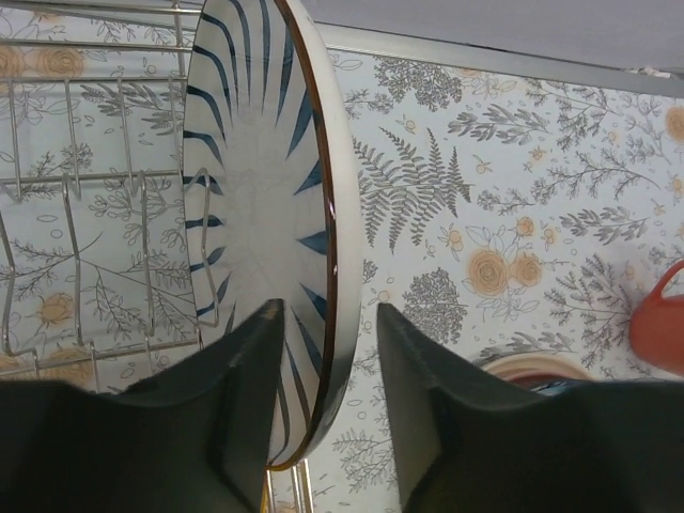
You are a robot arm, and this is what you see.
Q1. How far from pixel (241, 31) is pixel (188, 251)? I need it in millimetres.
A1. 151 mm

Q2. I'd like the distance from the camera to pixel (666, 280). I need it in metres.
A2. 0.357 m

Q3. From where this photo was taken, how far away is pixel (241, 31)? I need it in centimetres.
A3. 17.3 cm

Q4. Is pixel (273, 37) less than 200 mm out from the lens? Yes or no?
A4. yes

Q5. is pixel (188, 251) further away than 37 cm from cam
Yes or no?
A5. no

